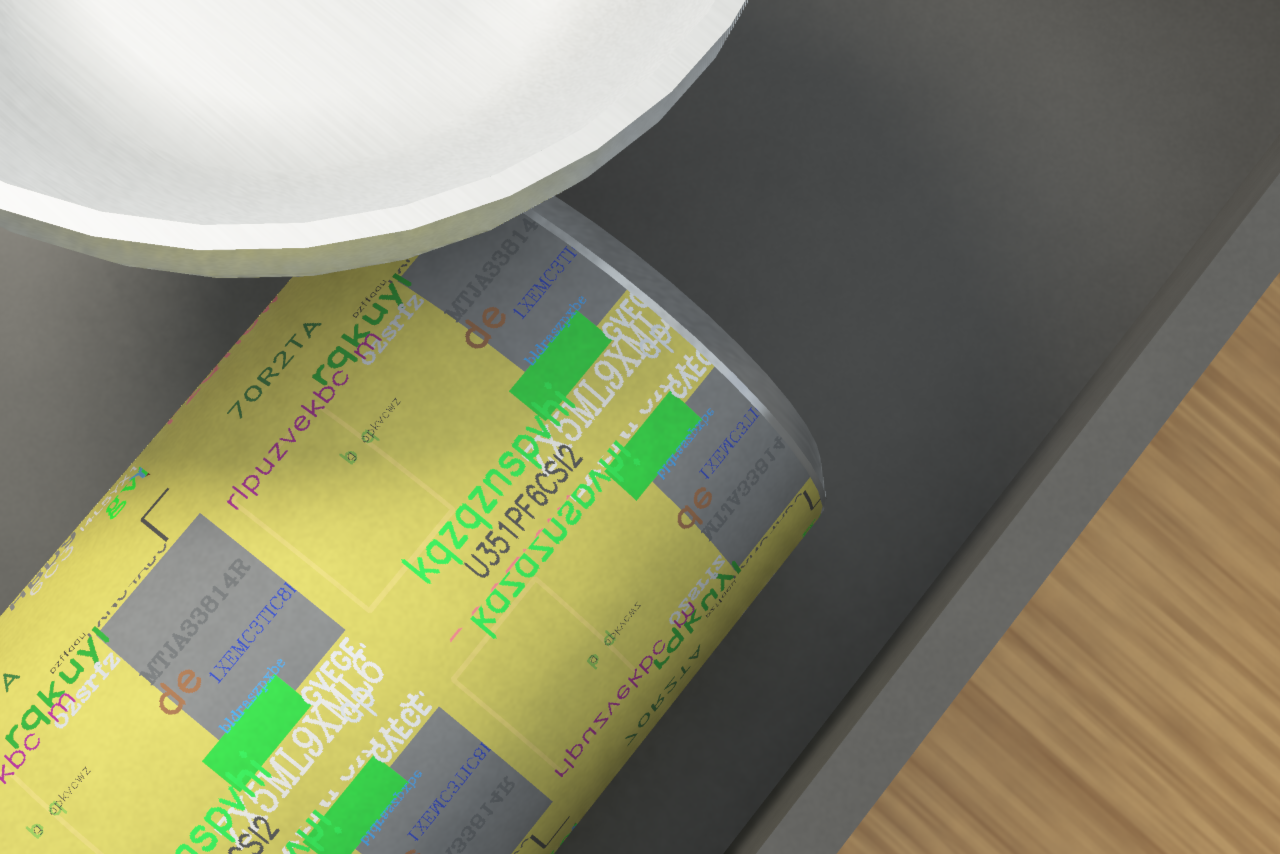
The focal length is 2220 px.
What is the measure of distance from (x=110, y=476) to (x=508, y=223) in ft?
0.316

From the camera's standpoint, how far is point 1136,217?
34.3cm

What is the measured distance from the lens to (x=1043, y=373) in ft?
1.107

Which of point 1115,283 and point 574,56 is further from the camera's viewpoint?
point 1115,283

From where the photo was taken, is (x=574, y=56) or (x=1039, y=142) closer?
(x=574, y=56)

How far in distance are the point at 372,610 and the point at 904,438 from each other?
10.9 centimetres

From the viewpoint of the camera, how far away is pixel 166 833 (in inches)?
9.78

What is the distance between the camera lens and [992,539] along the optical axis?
26.9 centimetres

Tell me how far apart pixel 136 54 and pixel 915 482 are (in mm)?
130

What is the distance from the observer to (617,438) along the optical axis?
261 millimetres

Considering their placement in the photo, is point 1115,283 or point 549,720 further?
point 1115,283

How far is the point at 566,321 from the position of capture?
0.261m

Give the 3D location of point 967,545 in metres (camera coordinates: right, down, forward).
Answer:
(0.046, 0.017, 0.315)

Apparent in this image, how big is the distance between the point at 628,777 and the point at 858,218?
92mm

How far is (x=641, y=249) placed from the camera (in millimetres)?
340

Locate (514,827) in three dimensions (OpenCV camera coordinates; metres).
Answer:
(-0.015, 0.048, 0.267)

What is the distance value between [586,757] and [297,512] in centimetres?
4.7

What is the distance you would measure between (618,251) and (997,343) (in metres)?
0.093

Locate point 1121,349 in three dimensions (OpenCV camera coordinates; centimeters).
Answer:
(6.8, -1.1, 31.4)

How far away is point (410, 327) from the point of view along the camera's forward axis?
263 millimetres

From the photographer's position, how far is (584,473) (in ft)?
0.852
